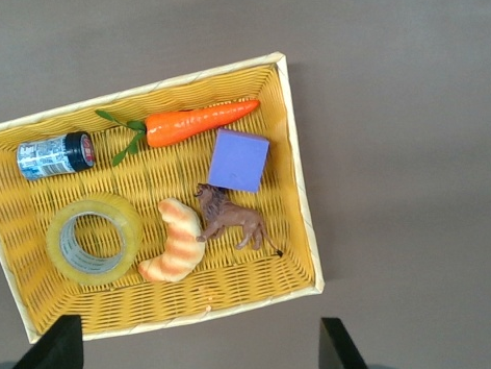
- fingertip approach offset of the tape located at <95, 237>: 38.4 cm.
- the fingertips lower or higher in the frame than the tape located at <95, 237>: Lower.
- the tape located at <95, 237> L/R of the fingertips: Left.
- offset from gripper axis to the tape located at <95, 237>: 17.2 cm left, 6.3 cm down.
